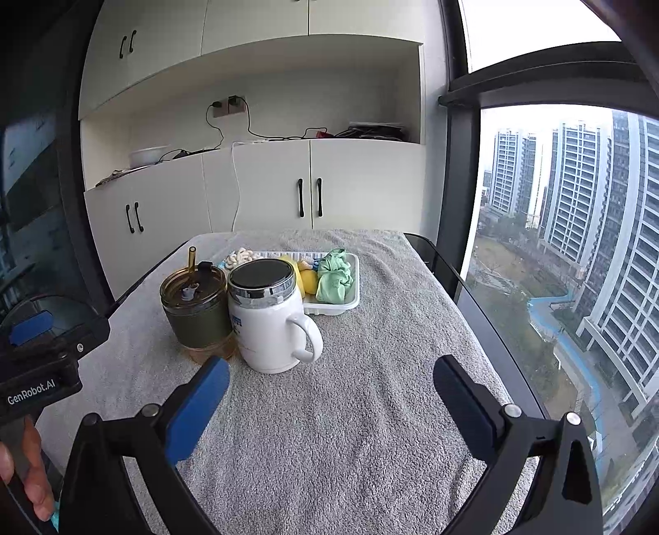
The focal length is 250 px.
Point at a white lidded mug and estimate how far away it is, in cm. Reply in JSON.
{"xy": [272, 317], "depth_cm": 25.6}
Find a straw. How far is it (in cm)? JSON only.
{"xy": [192, 258], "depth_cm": 24.9}
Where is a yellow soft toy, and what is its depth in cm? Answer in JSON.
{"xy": [307, 280], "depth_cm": 42.9}
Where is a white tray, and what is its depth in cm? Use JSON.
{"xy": [353, 303], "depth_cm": 37.0}
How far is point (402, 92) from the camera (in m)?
0.795
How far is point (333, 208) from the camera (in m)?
0.826
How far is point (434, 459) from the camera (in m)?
0.188
